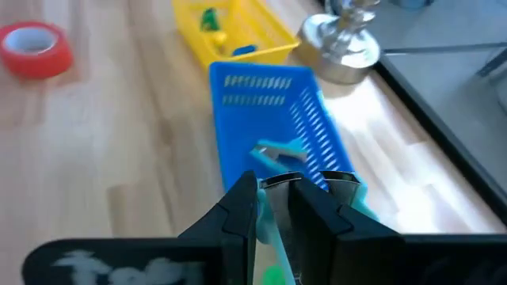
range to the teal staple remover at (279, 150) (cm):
27
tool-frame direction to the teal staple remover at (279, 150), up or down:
down
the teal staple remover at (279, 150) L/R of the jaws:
right
